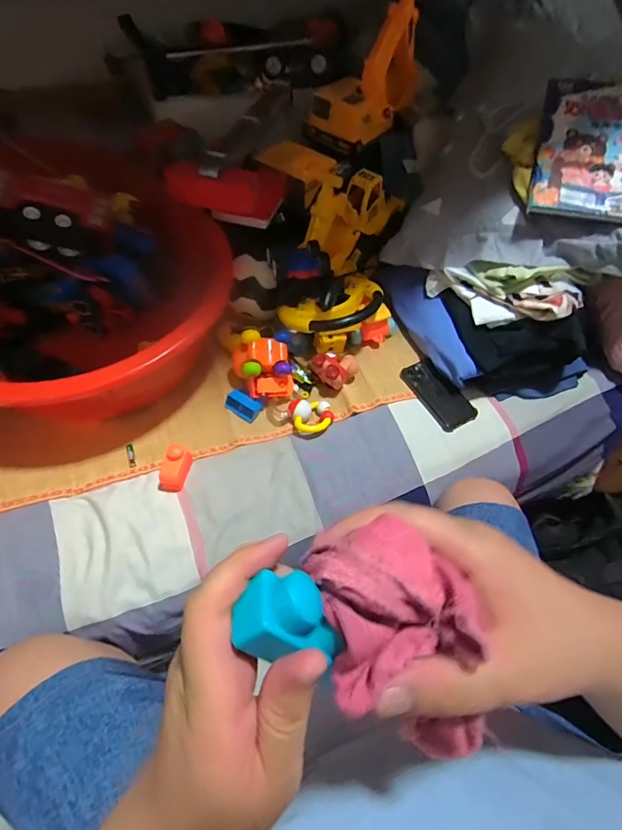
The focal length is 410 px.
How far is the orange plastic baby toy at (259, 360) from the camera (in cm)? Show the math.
Opposite edges: (255, 330), (255, 398)
True size ≈ 11.9 cm
Size in pixels = 398 - 330 = 68 px
Distance from the camera = focal length · true size / size in pixels = 410 · 11.9 / 68 = 71.8 cm
